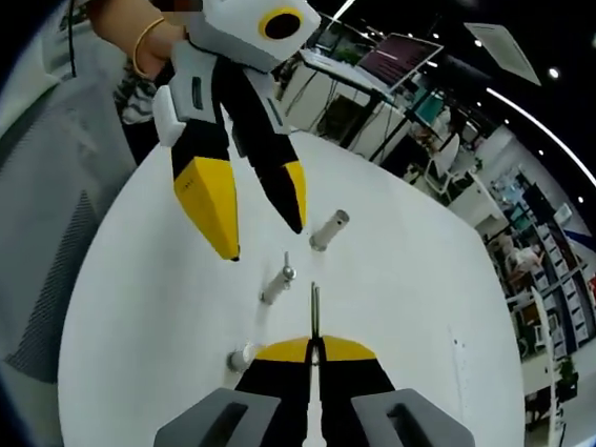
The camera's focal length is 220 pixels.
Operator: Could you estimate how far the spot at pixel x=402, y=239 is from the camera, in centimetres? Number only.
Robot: 41.5
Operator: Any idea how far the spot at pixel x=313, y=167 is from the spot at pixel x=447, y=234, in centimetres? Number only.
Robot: 45.5
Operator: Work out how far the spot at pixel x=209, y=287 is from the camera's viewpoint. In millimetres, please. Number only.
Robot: 206
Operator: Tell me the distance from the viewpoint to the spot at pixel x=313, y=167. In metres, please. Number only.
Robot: 0.427
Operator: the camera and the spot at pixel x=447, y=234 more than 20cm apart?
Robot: yes
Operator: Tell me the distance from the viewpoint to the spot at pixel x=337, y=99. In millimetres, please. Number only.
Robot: 1765
